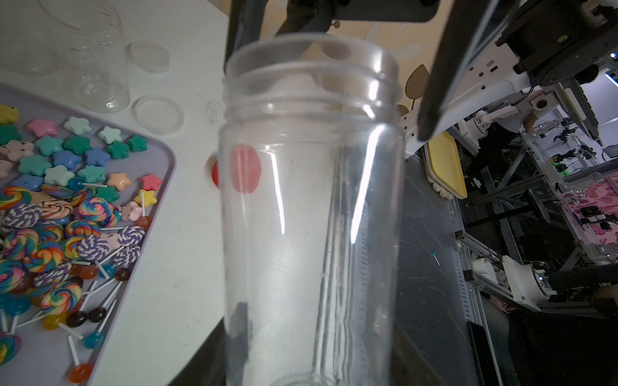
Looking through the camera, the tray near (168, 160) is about 32.6 centimetres away.
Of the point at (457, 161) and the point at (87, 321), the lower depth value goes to the point at (87, 321).
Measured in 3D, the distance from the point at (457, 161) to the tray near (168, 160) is 100.7 centimetres.
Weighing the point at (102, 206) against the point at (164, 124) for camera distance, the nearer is the point at (102, 206).
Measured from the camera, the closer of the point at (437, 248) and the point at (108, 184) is the point at (108, 184).
